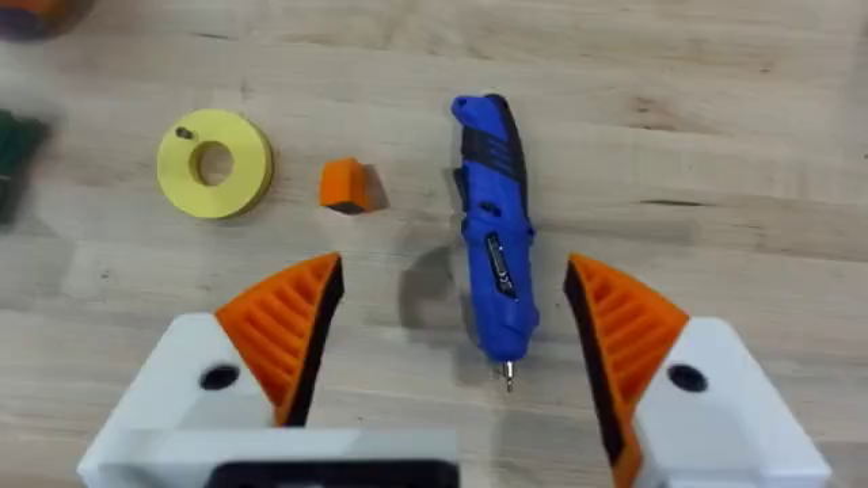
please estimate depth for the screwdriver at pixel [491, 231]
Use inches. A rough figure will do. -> 15in
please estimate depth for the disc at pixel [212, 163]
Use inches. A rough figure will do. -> 16in
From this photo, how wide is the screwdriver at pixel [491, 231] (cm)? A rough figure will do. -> 5cm
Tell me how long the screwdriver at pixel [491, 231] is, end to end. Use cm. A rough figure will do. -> 20cm
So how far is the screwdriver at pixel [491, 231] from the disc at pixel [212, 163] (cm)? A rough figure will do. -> 24cm
